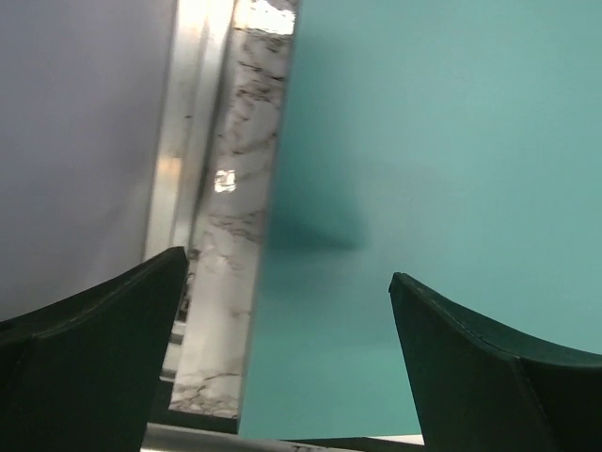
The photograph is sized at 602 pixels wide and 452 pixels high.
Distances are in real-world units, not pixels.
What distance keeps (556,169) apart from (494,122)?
1.72 inches

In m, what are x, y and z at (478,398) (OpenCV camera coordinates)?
(0.036, 0.034, 0.074)

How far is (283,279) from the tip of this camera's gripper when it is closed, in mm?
41

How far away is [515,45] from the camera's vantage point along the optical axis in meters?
0.16

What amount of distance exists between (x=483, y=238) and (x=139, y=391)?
0.17 m

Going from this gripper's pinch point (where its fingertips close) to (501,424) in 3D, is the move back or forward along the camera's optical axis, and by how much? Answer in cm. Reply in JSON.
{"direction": "back", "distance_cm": 8.3}

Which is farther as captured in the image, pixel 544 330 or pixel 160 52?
pixel 544 330

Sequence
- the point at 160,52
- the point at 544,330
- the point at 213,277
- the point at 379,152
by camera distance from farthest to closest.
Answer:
the point at 544,330, the point at 213,277, the point at 379,152, the point at 160,52

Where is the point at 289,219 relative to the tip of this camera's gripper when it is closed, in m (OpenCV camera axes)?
(-0.001, -0.024, 0.029)

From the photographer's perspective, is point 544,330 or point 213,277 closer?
point 213,277

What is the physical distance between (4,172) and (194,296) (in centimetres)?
10.4

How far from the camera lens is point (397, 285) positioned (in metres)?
0.14

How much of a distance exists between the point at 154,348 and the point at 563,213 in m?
0.20

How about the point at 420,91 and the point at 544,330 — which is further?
the point at 544,330

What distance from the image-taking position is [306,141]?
16.7 cm

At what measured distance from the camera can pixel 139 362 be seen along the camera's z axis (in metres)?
0.10

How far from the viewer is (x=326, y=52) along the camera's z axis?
154mm

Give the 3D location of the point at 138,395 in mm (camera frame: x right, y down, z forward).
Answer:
(-46, 47, 103)

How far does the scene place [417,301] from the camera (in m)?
0.11

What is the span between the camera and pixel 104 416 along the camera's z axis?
86 millimetres

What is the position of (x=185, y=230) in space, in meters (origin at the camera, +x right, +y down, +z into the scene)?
(-0.059, 0.000, 0.184)

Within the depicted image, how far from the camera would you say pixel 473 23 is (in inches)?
6.00

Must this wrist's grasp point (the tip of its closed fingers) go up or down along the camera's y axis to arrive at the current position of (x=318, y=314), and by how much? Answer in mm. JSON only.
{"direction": "down", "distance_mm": 26}

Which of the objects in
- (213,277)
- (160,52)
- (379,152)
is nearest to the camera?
(160,52)

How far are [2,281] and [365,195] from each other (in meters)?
0.15

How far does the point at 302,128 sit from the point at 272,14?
4.6cm

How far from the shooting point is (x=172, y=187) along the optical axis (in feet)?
0.58
